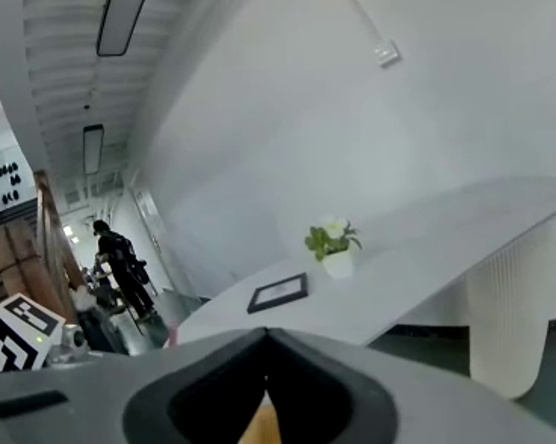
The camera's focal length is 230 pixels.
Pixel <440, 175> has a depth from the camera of 77.2 cm.
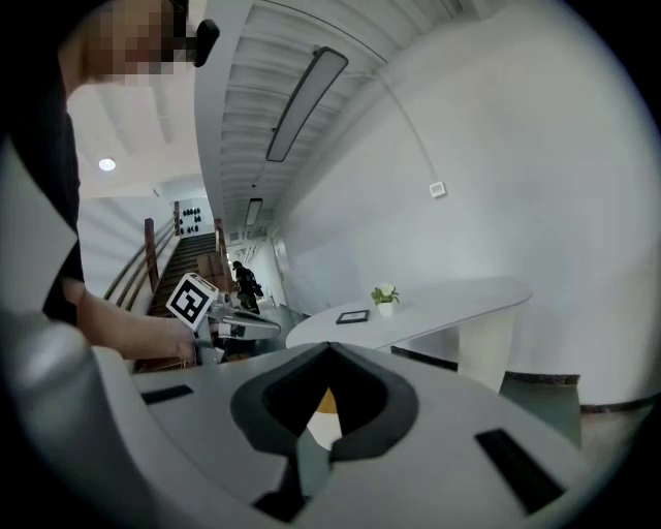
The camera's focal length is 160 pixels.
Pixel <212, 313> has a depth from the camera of 21.4 cm.
